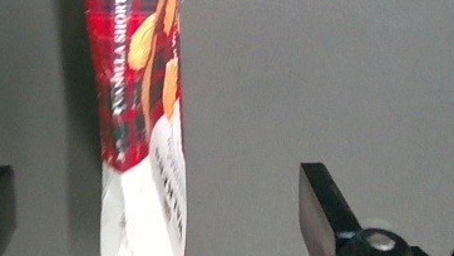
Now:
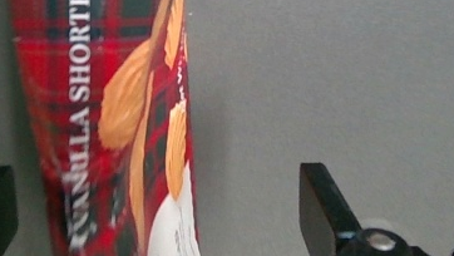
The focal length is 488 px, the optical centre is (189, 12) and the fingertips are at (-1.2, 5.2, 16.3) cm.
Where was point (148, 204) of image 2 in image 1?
[152, 114]
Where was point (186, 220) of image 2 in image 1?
[175, 135]
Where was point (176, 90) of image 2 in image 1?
[170, 51]
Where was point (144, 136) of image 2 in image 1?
[150, 72]
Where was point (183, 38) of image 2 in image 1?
[177, 16]
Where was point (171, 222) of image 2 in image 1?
[165, 131]
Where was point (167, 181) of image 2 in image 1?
[163, 106]
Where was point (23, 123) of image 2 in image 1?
[77, 58]
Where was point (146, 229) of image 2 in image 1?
[150, 125]
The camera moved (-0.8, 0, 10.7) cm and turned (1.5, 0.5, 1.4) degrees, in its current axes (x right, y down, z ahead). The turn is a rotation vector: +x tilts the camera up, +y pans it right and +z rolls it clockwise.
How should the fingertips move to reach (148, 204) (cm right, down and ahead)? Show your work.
Match in image 1: (152, 114)
Lens distortion: small
With the camera's turn undone = (152, 114) rotated by (-1.5, -0.5, -1.4) degrees = (150, 128)
Parallax in y = 128 - 204 = -76 px
Pixels from centre = 128 - 12 = 116 px
Depth = (focal length * move down - pixels from centre * move ahead) / parallax = (488 * 0 - 116 * 10.7) / (-76) = (0 - 1241.2) / (-76) = -1241.2 / (-76) = 16.3 cm
Right of the camera = (x - centre x) * depth / focal length = (148 - 189) * 16.3 / 488 = -1.4 cm
Down from the camera = (y - centre y) * depth / focal length = (204 - 12) * 16.3 / 488 = 6.4 cm
Offset = (right, down, depth) - fingertips = (-1.4, 6.4, 16.3) - (-1.2, 5.2, 16.3) = (-0.2, 1.2, 0.0) cm
Between the fingers? maybe
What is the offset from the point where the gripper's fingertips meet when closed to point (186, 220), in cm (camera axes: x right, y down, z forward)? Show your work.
Match in image 1: (175, 135)
Lens distortion: small
With the camera's turn undone = (175, 135) rotated by (-1.5, -0.5, -1.4) degrees = (174, 149)
Parallax in y = 149 - 220 = -71 px
Pixels from centre = 149 - 12 = 137 px
Depth = (focal length * move down - pixels from centre * move ahead) / parallax = (488 * 0 - 137 * 10.7) / (-71) = (0 - 1465.9) / (-71) = -1465.9 / (-71) = 20.6 cm
Right of the camera = (x - centre x) * depth / focal length = (186 - 189) * 20.6 / 488 = -0.1 cm
Down from the camera = (y - centre y) * depth / focal length = (220 - 12) * 20.6 / 488 = 8.8 cm
Offset = (right, down, depth) - fingertips = (-0.1, 8.8, 20.6) - (-1.2, 5.2, 16.3) = (1.1, 3.6, 4.3) cm
Between the fingers? no
